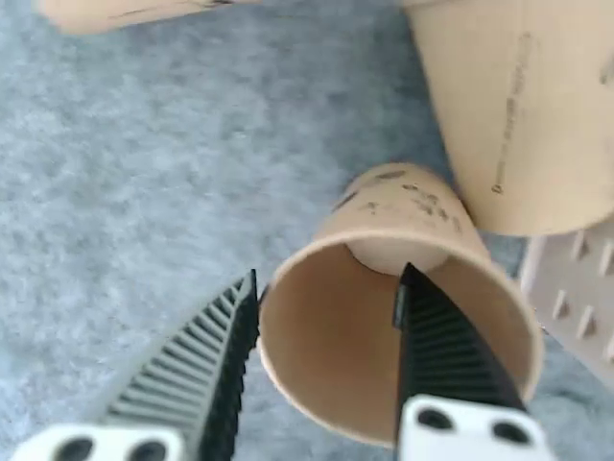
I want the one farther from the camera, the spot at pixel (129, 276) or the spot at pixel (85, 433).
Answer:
spot at pixel (129, 276)
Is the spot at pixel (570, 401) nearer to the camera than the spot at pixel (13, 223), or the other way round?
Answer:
spot at pixel (13, 223)
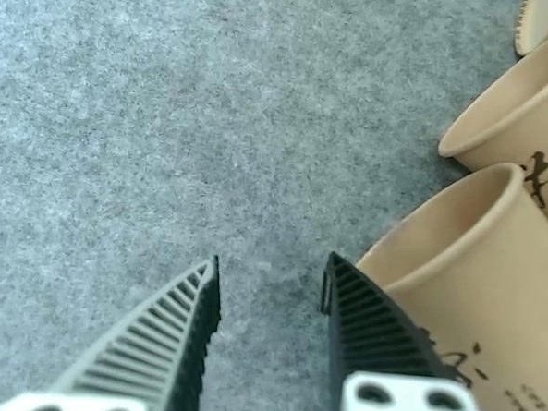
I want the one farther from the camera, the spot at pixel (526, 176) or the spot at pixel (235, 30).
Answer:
spot at pixel (235, 30)
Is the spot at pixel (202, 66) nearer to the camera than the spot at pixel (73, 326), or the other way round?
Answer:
spot at pixel (73, 326)
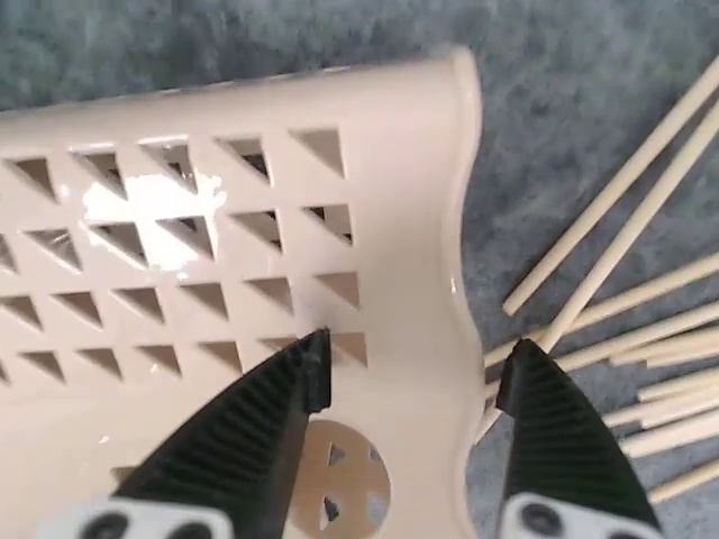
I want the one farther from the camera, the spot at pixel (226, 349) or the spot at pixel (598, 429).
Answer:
spot at pixel (226, 349)
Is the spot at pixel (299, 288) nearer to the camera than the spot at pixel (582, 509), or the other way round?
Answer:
spot at pixel (582, 509)
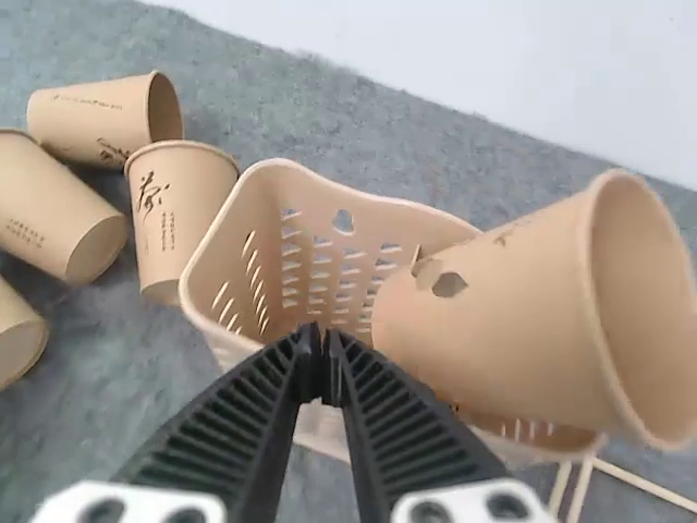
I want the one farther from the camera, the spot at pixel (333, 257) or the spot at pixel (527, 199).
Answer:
spot at pixel (527, 199)
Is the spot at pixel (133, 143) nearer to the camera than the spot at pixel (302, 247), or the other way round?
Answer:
spot at pixel (302, 247)
